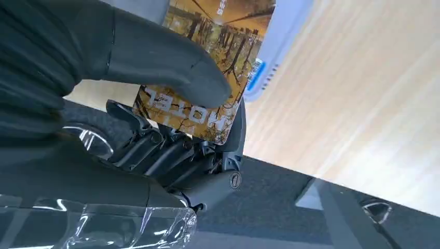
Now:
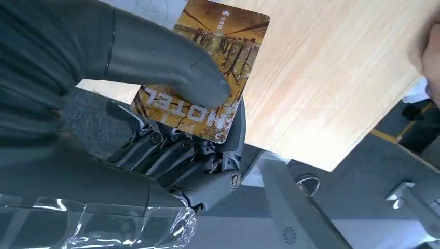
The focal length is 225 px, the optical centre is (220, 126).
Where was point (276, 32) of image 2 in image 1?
[388, 35]
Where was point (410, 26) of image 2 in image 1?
out of view
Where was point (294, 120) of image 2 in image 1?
[397, 154]
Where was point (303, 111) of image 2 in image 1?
[413, 142]
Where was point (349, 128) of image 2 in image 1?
out of view
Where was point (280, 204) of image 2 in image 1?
[344, 234]
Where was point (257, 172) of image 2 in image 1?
[314, 193]
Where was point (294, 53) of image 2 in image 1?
[413, 64]
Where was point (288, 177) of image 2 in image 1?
[352, 201]
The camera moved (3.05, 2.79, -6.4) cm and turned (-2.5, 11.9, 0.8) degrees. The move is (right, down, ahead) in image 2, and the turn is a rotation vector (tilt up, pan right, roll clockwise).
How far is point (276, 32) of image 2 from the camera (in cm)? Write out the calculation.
Same point in image 1: (388, 35)
Lens distortion: small
Corrected for the turn = (388, 35) rotated by (2.5, -11.9, -0.8) degrees = (325, 33)
Shift in x = 325 - 276 = 49 px
Pixels from centre = 325 - 220 = 105 px
Depth = (focal length · move right - pixels from centre · move ahead) / shift = (225 · 3.05 - 105 · (-6.4)) / 49 = (686.25 - (-672)) / 49 = 1358.25 / 49 = 27.7 cm
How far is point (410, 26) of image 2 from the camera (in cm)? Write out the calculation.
Same point in image 1: out of view, so can't triangulate
Estimated depth ≈ 32.8 cm
